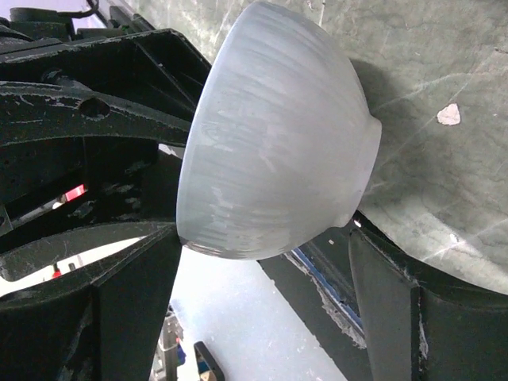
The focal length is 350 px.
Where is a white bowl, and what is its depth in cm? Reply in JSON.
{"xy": [283, 143], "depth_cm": 11.4}
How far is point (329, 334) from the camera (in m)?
0.246
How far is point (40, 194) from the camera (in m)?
0.160
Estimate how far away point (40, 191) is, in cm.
16.1
